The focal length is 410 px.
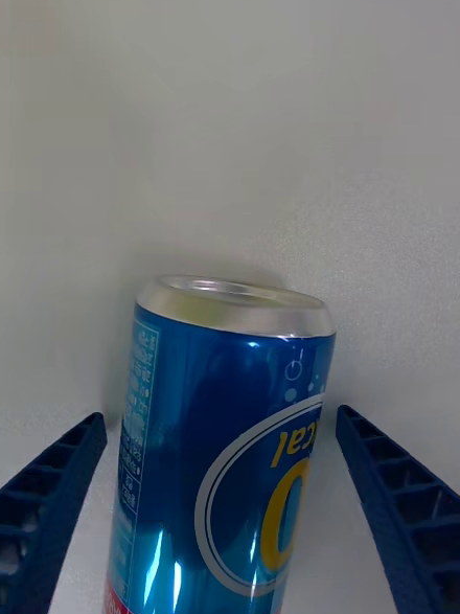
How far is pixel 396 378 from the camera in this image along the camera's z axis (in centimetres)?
13.4

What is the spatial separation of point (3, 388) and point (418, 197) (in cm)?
14.8

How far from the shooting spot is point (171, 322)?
0.090 meters

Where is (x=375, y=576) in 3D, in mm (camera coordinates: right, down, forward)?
(51, 95, 145)

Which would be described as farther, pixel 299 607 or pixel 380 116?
pixel 299 607

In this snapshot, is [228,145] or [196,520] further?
[228,145]

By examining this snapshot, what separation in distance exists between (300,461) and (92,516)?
0.288ft

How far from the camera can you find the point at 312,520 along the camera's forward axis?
142mm

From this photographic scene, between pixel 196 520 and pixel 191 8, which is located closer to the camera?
pixel 196 520

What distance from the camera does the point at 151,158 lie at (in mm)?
126

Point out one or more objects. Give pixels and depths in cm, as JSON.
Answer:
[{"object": "blue can", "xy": [227, 460], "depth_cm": 9.0}]

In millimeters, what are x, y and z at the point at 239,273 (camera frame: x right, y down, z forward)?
(3, -11, 131)

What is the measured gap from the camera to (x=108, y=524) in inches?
5.69

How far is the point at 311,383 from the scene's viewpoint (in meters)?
0.094

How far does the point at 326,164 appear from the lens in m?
0.126

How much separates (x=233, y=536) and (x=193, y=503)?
12 mm

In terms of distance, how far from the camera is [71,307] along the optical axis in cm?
13.3
